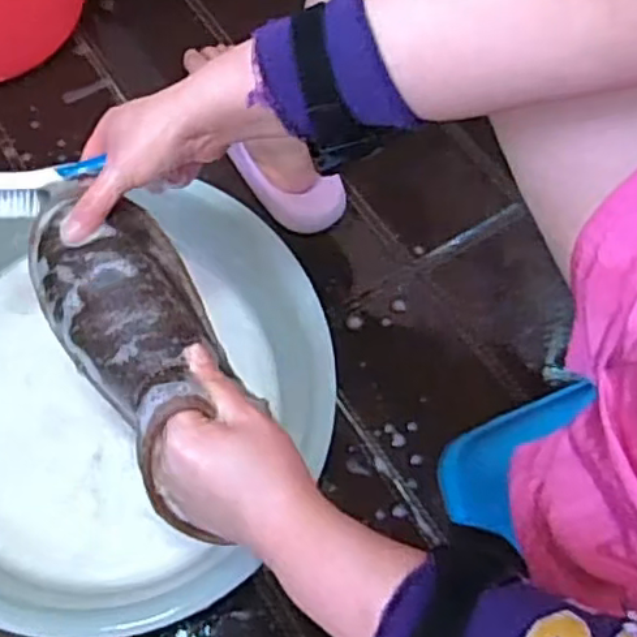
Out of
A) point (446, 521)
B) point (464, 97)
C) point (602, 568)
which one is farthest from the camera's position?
point (446, 521)

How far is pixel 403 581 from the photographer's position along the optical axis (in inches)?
15.33

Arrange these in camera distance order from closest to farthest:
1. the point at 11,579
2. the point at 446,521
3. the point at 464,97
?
1. the point at 464,97
2. the point at 11,579
3. the point at 446,521

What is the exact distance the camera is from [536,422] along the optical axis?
27.90 inches

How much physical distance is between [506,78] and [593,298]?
0.191 metres

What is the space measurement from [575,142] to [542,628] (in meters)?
0.280

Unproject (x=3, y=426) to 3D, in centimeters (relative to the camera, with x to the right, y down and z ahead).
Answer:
(-28.4, 9.7, 67.2)

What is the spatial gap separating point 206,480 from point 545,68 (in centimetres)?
27.2

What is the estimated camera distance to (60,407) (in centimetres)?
69.5

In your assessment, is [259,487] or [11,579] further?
[11,579]

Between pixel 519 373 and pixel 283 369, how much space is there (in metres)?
0.255

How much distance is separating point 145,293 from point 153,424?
84mm

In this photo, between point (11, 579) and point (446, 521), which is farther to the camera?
point (446, 521)

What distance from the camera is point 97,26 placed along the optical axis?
87.2 cm

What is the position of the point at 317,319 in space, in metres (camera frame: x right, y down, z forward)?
(-0.005, -0.001, 0.651)

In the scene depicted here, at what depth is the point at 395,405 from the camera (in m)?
0.805

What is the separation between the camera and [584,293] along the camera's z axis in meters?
0.540

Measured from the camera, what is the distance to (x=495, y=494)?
703mm

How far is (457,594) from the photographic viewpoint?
0.738 meters

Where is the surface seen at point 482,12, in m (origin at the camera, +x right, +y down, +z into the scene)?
(0.076, -0.147, 0.375)

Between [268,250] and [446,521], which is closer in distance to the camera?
[268,250]

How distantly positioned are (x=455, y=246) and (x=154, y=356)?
484mm

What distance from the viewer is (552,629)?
1.198ft
